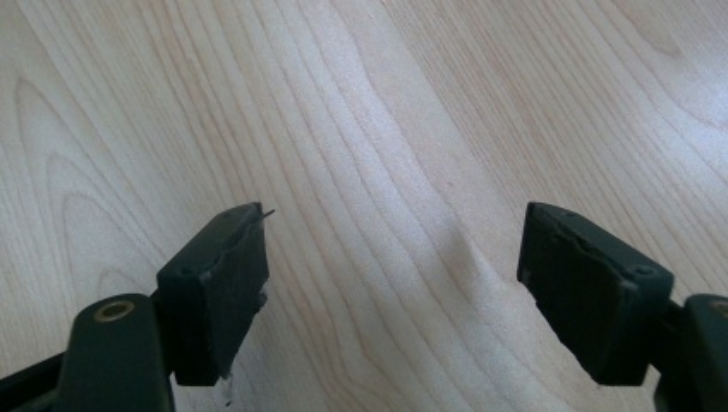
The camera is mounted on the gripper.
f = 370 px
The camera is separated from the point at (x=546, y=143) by 14 cm.
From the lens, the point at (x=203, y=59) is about 14 cm away.
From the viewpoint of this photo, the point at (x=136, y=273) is 12 cm away.
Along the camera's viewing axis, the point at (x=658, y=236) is 14 cm out.
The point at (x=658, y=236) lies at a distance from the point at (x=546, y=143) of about 5 cm.
